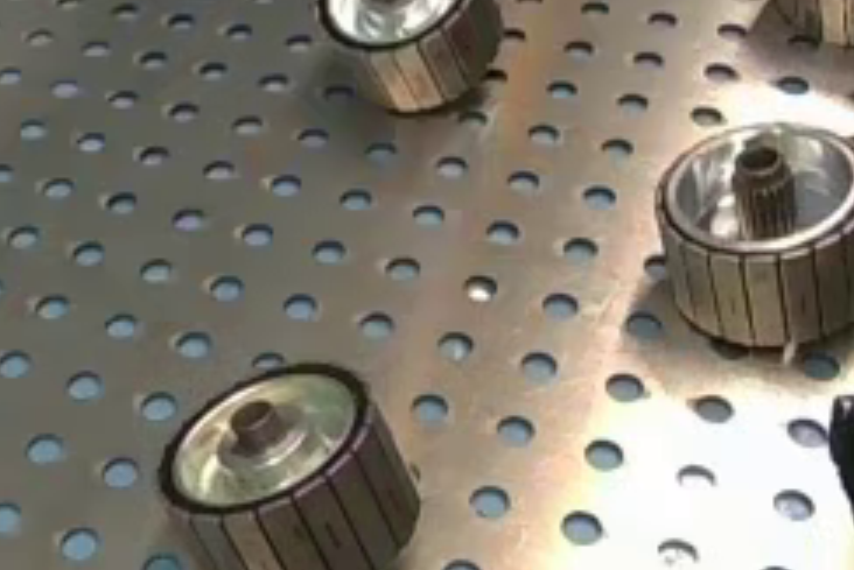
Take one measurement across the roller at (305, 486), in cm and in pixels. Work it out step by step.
Actual size ≈ 3.6 cm
Endpoints: (185, 547), (392, 444)
Apparent size = √((392 - 185)² + (547 - 444)²) = 231 px
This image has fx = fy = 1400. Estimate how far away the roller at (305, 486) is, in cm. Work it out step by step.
Depth = focal length · actual size / apparent size = 1400 · 3.6 / 231 = 21.8 cm
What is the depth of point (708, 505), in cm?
23.4
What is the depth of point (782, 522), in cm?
23.1
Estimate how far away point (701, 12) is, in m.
0.327
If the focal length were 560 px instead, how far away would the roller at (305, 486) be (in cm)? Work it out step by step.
Depth = focal length · actual size / apparent size = 560 · 3.6 / 231 = 8.7 cm
